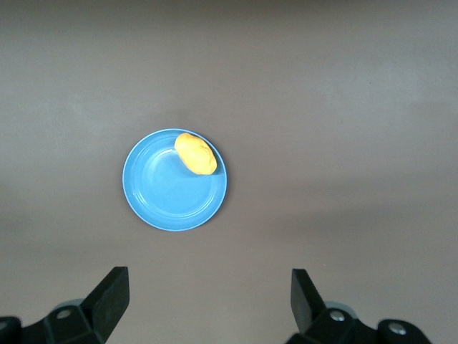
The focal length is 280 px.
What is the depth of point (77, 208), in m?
0.55
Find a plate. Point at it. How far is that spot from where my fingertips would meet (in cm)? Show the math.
Where the fingertips would meet: at (212, 274), depth ≈ 16.4 cm
Plate: at (175, 200), depth ≈ 54.8 cm
Ahead = object depth − fingertip depth = 54.8 − 16.4 = 38.4 cm
Right of the fingertips ≈ -9.8 cm
Down from the fingertips ≈ -0.6 cm
Distance = √(ahead² + right² + down²) = √(38.4² + (-9.8)² + (-0.6)²) = 39.6 cm
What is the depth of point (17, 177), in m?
0.54
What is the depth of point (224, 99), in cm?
53.8
